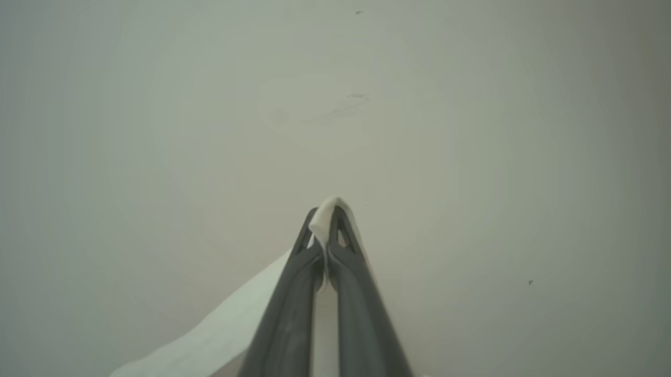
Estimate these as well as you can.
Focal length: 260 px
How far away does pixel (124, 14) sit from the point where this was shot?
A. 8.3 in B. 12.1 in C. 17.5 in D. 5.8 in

B

